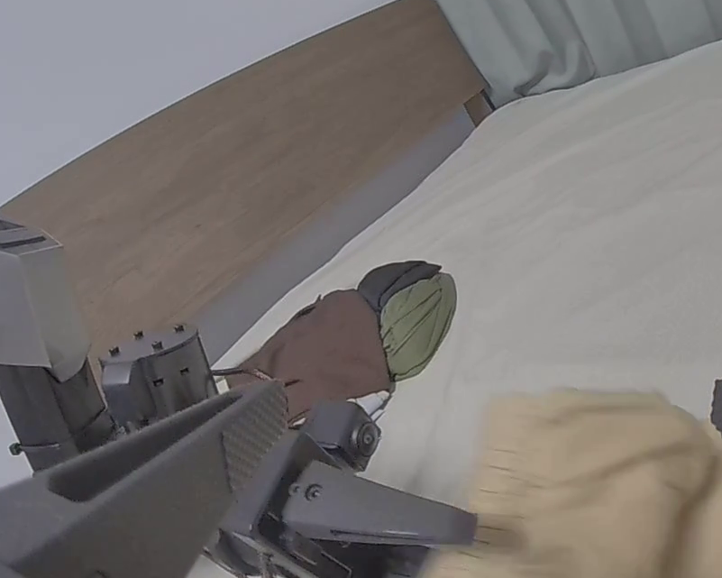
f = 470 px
> Does pixel <646, 79> fall at a range of less than 50 cm from the camera? Write 1 for yes and 0 for no.
0
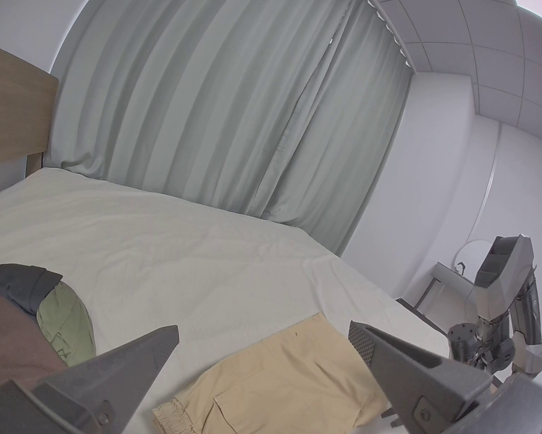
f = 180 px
> Does pixel <200, 278> fall at a range of less than 20 cm from the camera? Write 1 for yes and 0 for no.
0
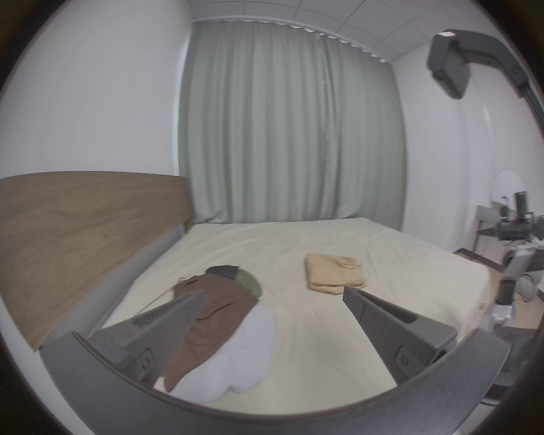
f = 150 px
> Does pixel <255, 149> fall at a range of less than 200 cm from the camera? Write 1 for yes and 0 for no.
1
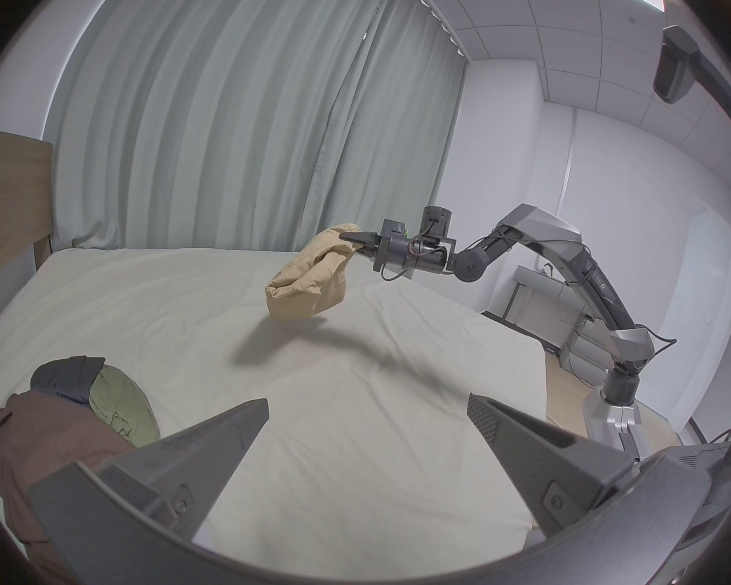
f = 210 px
> Does pixel <403, 307> fall at a range of less than 62 cm from the camera? Write 1 for yes and 0 for no.
0
